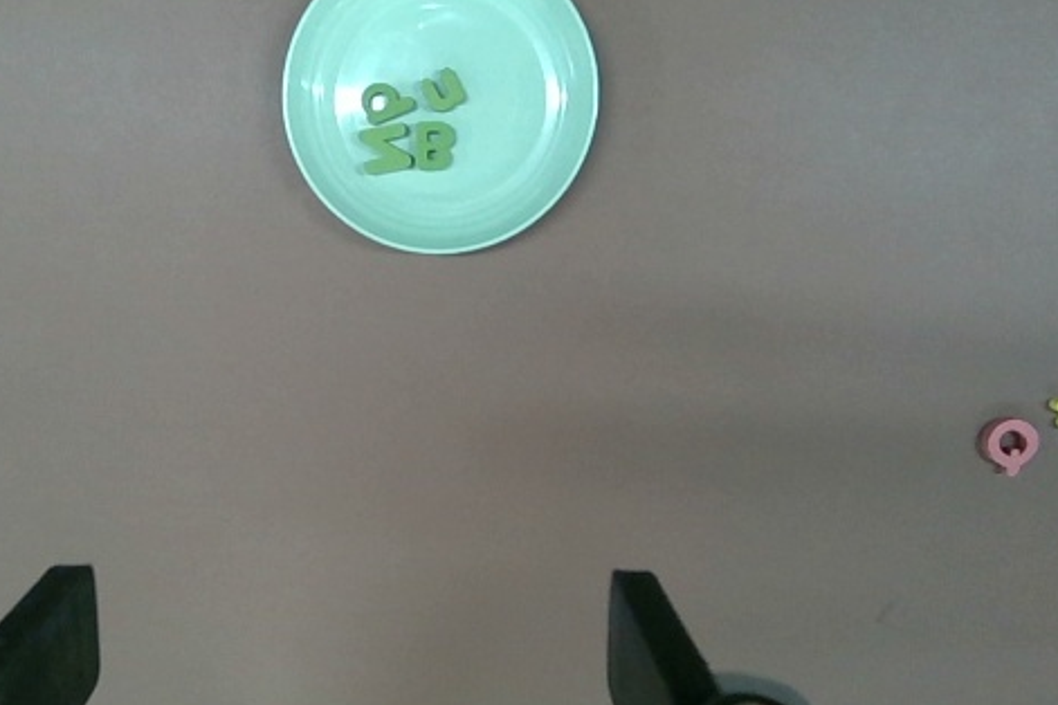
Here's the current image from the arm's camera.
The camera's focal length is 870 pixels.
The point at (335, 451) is 0.00 m above the table.
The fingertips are 0.43 m off the table.
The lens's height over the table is 0.59 m.
